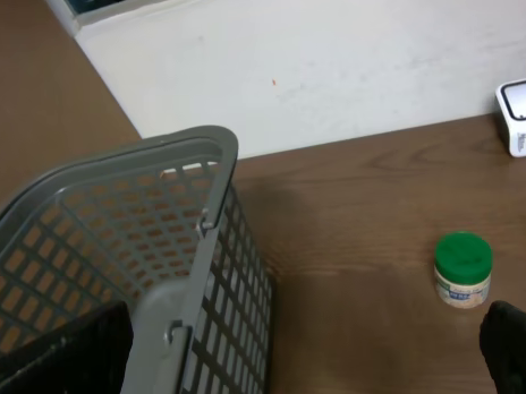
how far ahead along the gripper direction is the container at pixel x=463, y=263
(in cm)
Answer: Around 28.4 cm to go.
How far do the fingertips need to slide left or right to match up with the container at pixel x=463, y=263 (cm)?
Answer: Looks like 19.1 cm to the right.
